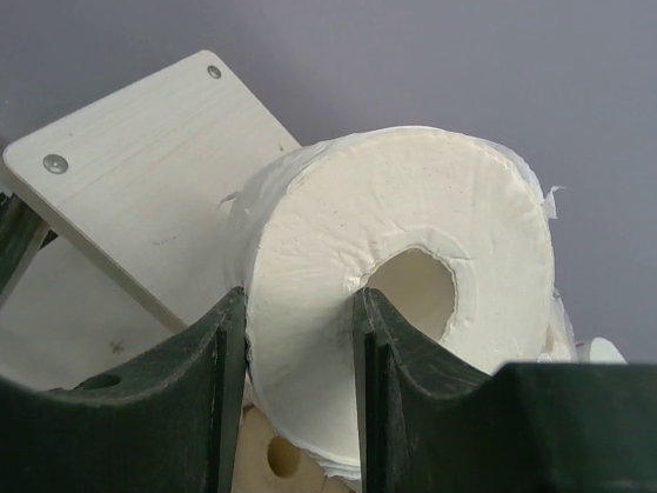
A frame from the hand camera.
**Question:** Depth of point (648,166) from the viewer? In cm, please. Number only.
**Answer:** 37.5

**Question:** Are the camera and point (250,327) separated by more than 7 centimetres?
**Answer:** Yep

**Question:** What's the distance to point (181,380) from the camera position? In cm, please. Number only.
**Answer:** 7.4

